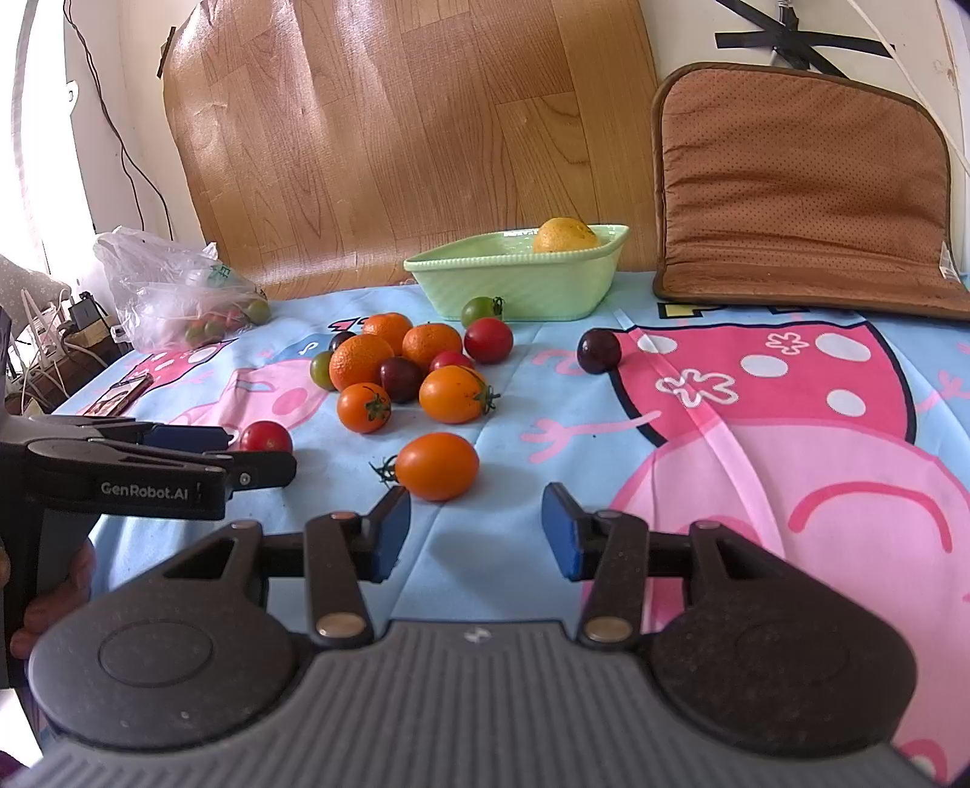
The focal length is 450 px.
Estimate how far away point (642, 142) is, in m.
0.397
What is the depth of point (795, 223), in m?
0.354
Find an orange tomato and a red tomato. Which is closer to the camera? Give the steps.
Orange tomato: pixel (365, 403), depth ≈ 22.8 cm
Red tomato: pixel (486, 337), depth ≈ 27.4 cm
Comparison: 22.8 < 27.4
Closer to the camera: orange tomato
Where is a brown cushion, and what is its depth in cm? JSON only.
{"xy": [799, 187], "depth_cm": 33.4}
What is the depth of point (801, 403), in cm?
17.8
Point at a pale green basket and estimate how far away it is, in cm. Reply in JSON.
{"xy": [550, 285], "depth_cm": 30.8}
